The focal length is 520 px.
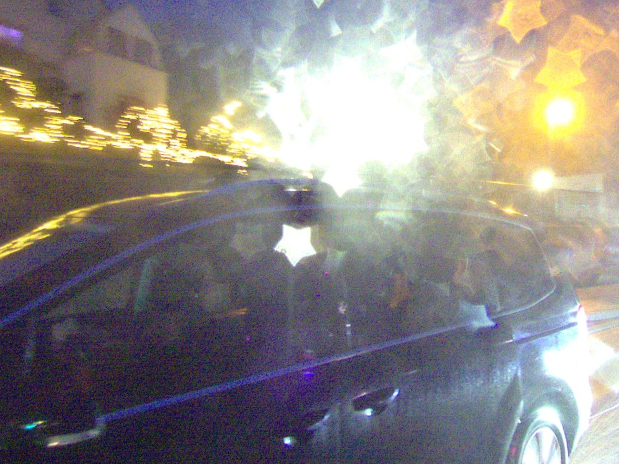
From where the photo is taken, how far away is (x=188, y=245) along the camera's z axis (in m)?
1.57

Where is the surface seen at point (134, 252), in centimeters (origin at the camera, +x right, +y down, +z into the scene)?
(-50, 6, 151)

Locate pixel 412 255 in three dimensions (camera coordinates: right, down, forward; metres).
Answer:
(0.46, 0.10, 2.31)

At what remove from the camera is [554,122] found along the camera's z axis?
14.8m

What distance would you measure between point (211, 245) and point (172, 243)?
0.12 meters

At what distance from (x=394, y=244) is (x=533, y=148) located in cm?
8209

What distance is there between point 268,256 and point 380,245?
0.55 metres

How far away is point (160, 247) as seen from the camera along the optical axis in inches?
59.6

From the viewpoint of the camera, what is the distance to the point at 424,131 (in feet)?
212

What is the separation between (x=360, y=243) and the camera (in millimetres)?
1963

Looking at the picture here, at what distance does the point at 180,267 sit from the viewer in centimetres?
299

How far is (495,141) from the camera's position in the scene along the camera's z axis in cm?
6251

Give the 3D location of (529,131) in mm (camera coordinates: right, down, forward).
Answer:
(33023, -14649, 77106)

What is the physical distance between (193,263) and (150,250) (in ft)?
5.13

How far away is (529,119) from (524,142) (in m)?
3.32

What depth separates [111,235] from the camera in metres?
1.90

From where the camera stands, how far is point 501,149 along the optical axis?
207 ft
